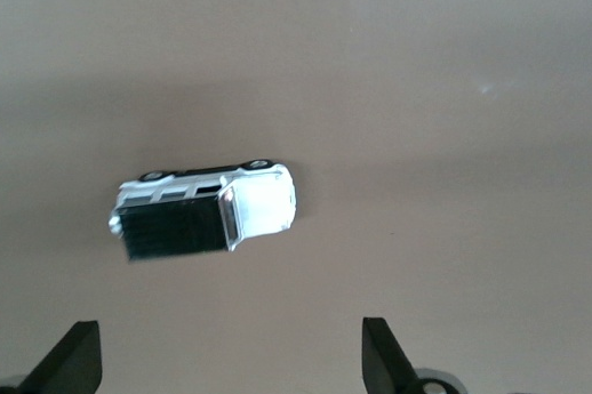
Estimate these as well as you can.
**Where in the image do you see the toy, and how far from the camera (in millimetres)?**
(205, 215), 281 mm

